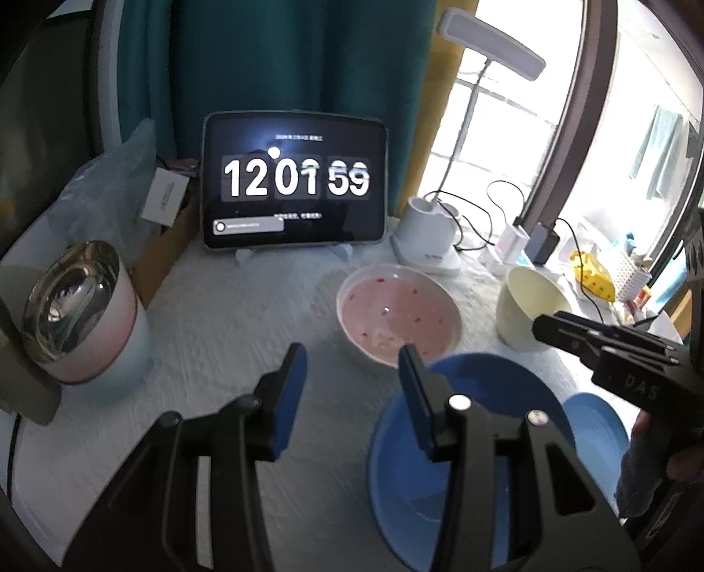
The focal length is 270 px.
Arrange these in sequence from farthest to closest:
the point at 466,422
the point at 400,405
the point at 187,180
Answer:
the point at 187,180, the point at 400,405, the point at 466,422

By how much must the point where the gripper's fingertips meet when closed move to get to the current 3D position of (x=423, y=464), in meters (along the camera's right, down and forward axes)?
(0.059, 0.108, 0.042)

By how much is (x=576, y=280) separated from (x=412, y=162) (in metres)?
0.406

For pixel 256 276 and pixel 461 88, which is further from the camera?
pixel 461 88

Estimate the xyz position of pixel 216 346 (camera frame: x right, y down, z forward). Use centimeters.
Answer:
(-12.8, 5.9, 23.2)

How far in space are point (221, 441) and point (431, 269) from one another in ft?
1.137

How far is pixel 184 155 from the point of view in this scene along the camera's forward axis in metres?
0.361

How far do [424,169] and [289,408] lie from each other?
1.330ft

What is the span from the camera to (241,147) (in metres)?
0.280

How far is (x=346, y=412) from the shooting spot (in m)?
0.213

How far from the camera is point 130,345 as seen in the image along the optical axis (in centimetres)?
14.9

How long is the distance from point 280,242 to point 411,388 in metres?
0.277

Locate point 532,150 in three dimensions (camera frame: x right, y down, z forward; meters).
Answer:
(1.496, -1.095, 1.627)

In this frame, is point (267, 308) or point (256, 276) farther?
point (256, 276)

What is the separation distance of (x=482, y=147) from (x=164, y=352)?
2.211 meters

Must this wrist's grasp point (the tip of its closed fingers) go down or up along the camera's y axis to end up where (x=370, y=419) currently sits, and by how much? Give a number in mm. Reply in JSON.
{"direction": "down", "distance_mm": 81}

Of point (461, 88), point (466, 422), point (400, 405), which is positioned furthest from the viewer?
point (461, 88)

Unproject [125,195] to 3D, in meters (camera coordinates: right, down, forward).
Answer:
(-0.212, -0.085, 0.178)

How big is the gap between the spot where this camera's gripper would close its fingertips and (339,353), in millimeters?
129

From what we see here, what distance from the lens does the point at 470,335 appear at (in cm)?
30.0

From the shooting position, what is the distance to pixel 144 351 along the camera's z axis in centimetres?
17.2

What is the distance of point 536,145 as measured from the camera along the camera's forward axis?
5.215 ft

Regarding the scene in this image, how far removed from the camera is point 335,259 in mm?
353

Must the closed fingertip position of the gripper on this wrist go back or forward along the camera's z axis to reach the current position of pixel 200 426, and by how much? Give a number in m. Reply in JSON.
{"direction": "back", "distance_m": 0.062}

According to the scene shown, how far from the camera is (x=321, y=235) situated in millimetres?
347

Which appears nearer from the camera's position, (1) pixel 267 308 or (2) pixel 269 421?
(2) pixel 269 421

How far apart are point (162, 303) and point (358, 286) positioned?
0.721 ft
